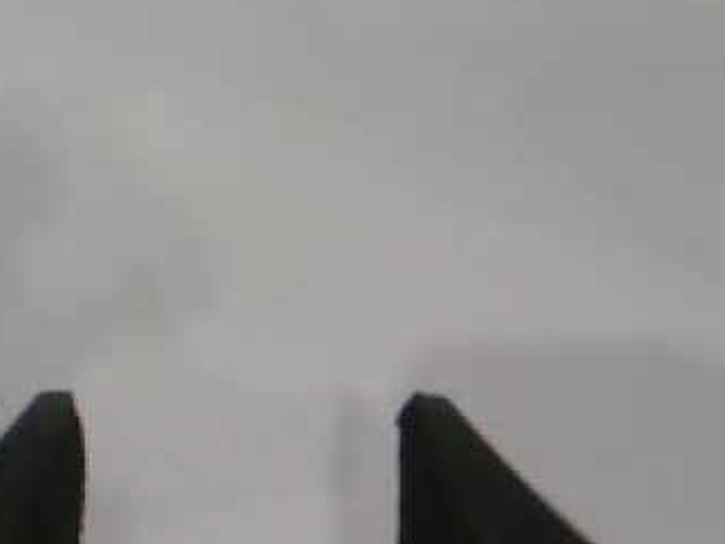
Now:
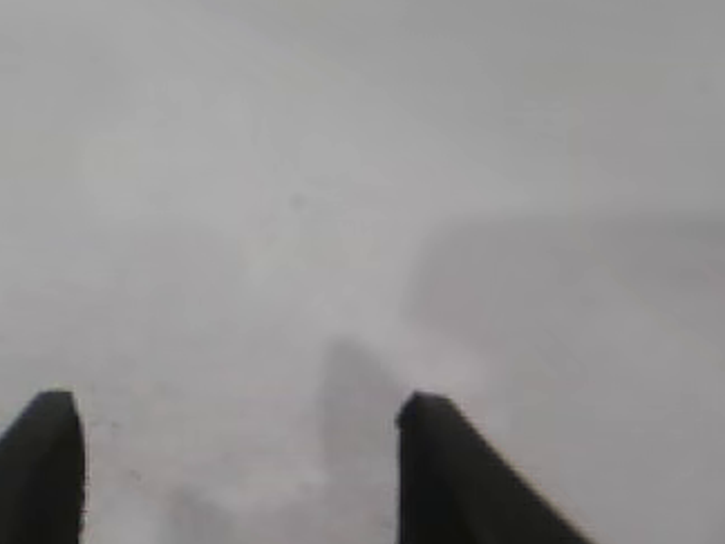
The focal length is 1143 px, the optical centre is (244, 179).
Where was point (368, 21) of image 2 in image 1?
[380, 463]
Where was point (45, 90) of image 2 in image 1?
hidden
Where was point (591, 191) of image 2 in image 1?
out of view
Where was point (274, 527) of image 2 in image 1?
out of view
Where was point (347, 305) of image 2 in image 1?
out of view
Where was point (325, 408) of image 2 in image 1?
out of view
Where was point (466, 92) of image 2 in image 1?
out of view
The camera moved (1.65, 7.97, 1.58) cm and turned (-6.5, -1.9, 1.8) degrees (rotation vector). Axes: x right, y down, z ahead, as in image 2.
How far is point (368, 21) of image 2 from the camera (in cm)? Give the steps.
Match in image 1: (380, 463)
Lens distortion: small
Corrected for the turn = (380, 463) rotated by (6.5, 1.9, -1.8) degrees = (422, 325)
Parallax in y = 325 - 21 = 304 px
Pixels from centre = 325 - 179 = 146 px
Depth = (focal length * move down - pixels from centre * move ahead) / parallax = (1143 * 7.97 - 146 * 1.58) / 304 = (9109.71 - 230.68) / 304 = 8879.03 / 304 = 29.2 cm
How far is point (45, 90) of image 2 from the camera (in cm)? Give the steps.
Match in image 1: hidden, so can't triangulate
Estimated depth ~ 31.6 cm
